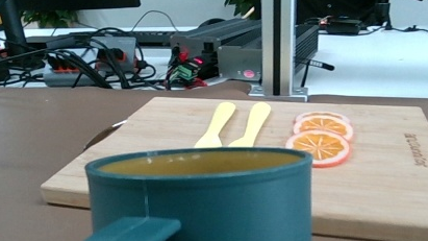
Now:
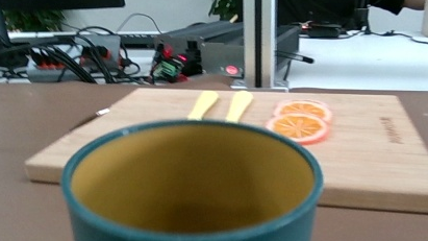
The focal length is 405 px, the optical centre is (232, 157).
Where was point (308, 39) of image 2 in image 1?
[327, 35]
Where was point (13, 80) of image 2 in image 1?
[29, 84]
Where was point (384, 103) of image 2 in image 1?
[408, 117]
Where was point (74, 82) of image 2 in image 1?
[90, 88]
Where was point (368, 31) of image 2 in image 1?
[389, 27]
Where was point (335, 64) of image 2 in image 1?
[356, 65]
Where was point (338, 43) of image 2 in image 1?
[358, 40]
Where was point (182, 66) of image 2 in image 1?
[198, 69]
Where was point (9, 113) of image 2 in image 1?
[26, 122]
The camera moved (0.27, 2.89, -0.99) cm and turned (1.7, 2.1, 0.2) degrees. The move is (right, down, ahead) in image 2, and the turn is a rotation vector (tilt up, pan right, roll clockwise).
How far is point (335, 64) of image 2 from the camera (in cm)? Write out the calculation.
In image 1: (356, 65)
Lens distortion: small
Without the rotation = (356, 65) rotated by (-1.7, -2.1, -0.2) degrees = (339, 78)
Disparity in y = 78 - 64 = 14 px
Pixels from centre = 78 - 157 = -79 px
Depth = (focal length * move down - pixels from centre * move ahead) / disparity = (405 * 2.89 - (-79) * (-0.99)) / 14 = (1170.45 - 78.21) / 14 = 1092.24 / 14 = 78.0 cm
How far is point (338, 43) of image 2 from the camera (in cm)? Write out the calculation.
In image 1: (358, 40)
Lens distortion: small
Without the rotation = (358, 40) rotated by (-1.7, -2.1, -0.2) degrees = (341, 54)
Disparity in y = 54 - 43 = 11 px
Pixels from centre = 54 - 157 = -103 px
Depth = (focal length * move down - pixels from centre * move ahead) / disparity = (405 * 2.89 - (-103) * (-0.99)) / 11 = (1170.45 - 101.97) / 11 = 1068.48 / 11 = 97.1 cm
